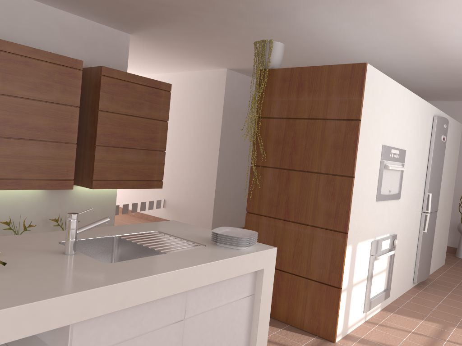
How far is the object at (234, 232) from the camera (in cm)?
212.9
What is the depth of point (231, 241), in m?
2.120
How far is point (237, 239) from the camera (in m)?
2.120
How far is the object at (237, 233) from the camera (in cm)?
212.9
